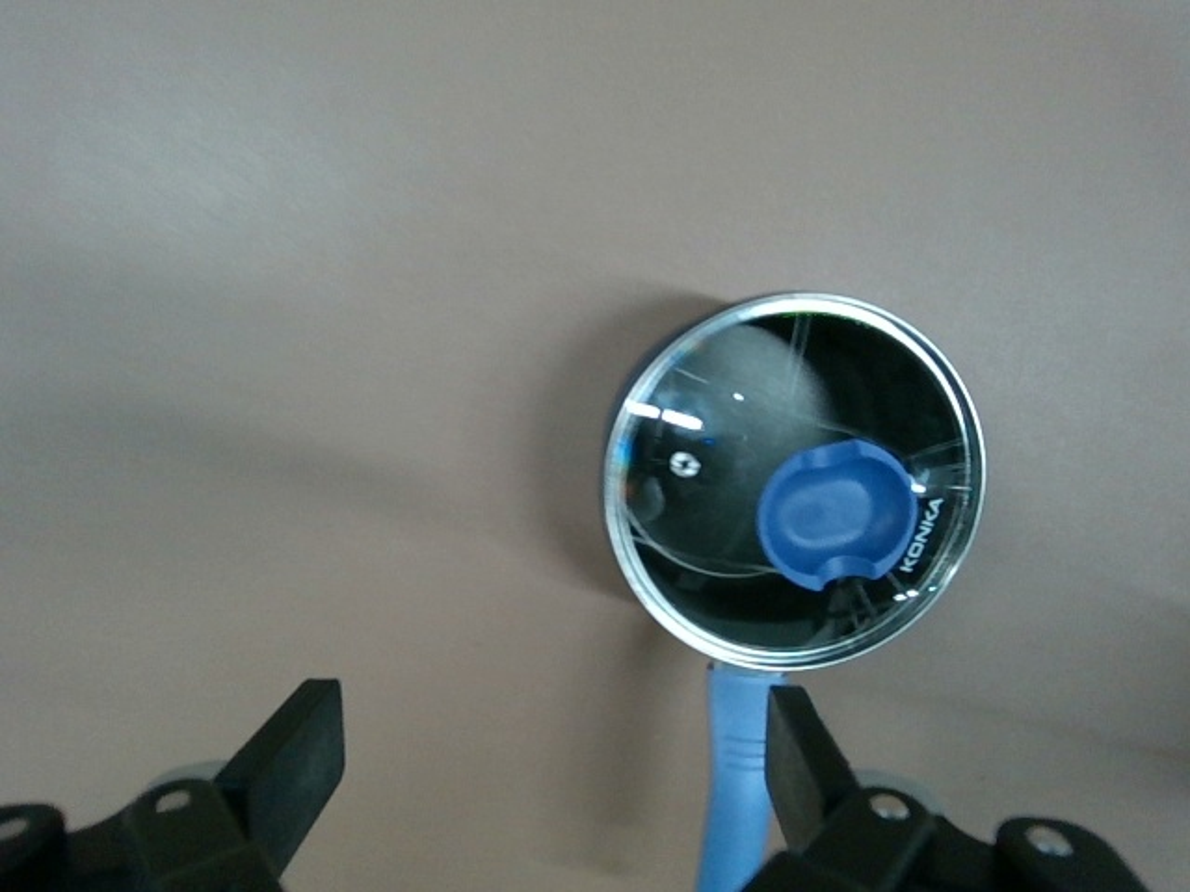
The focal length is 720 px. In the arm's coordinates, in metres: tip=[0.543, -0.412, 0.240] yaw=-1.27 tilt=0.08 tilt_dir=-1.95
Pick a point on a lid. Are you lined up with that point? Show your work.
Lid: pixel (794, 463)
Where the gripper would land: (555, 507)
Gap right in the picture ≈ 0.090 m
Gap up in the picture ≈ 0.042 m
Picture right, in the arm's axes = (cos(yaw), sin(yaw)) = (cos(-1.27), sin(-1.27)) = (0.296, -0.955)
Picture up, in the arm's axes = (-sin(yaw), cos(yaw)) = (0.955, 0.296)
Move = gap right × picture right + gap up × picture up = 0.090 × (0.296, -0.955) + 0.042 × (0.955, 0.296) = (0.067, -0.074) m
New position = tip + move = (0.543, -0.412) + (0.067, -0.074) = (0.610, -0.486) m
Length of the move = √(0.067² + (-0.074)²) = 0.100 m
Lined up (within 0.02 m)? 0.100 ≥ 0.02, so no
